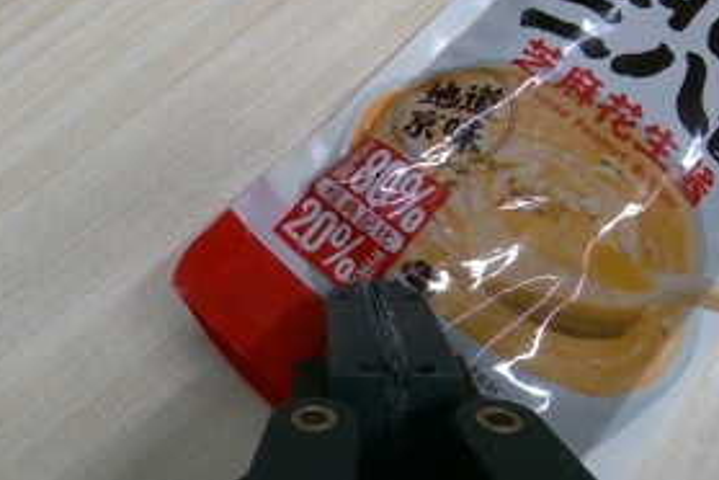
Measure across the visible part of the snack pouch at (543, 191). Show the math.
True size ≈ 9.4 cm
Opposite edges: (410, 45), (699, 363)
Size in pixels = √((699 − 410)² + (363 − 45)²) = 430 px
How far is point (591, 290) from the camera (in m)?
0.106
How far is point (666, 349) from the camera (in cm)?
11.3
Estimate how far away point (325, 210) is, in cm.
11.4
